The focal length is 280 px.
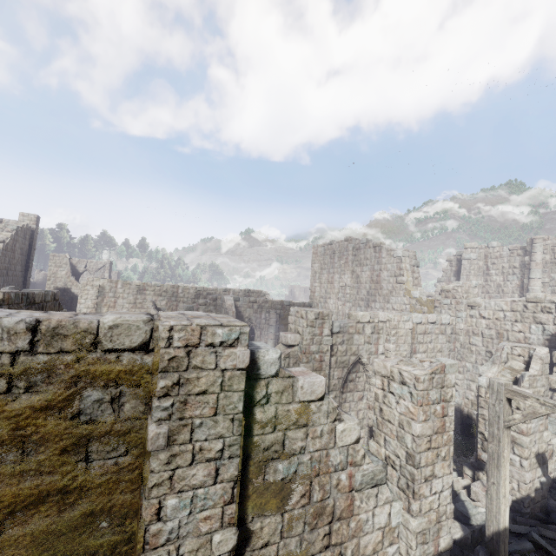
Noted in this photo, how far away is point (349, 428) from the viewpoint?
5590 millimetres

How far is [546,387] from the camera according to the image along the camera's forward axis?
8.56 metres

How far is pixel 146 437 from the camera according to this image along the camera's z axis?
3789 mm

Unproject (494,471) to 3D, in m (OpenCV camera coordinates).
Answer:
(4.56, 4.06, 5.84)

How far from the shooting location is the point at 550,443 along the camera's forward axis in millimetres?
9445

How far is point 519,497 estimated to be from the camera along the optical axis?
8023 millimetres

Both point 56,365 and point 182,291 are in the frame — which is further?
point 182,291

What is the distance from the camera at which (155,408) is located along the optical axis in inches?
147

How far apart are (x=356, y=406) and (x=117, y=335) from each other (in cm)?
1145

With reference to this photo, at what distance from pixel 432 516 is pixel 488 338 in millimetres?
11017

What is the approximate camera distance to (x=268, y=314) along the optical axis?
84.0 feet

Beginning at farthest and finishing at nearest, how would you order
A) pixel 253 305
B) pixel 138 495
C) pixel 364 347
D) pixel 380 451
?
pixel 253 305 > pixel 364 347 > pixel 380 451 > pixel 138 495

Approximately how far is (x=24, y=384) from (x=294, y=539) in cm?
509

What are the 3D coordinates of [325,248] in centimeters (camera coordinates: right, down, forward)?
(473, -299, 2777)

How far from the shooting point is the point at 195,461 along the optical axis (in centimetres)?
396

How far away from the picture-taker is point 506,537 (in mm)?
5719

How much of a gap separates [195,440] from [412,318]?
41.0 feet

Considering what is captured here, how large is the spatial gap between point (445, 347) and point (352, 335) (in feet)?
21.0

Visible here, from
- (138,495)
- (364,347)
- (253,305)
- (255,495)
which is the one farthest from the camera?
(253,305)

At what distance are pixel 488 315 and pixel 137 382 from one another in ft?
53.7

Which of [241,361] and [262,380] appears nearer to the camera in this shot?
[241,361]

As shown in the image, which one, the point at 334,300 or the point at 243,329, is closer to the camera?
the point at 243,329

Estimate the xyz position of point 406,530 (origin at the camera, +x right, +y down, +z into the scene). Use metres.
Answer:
(2.80, 5.52, 6.08)
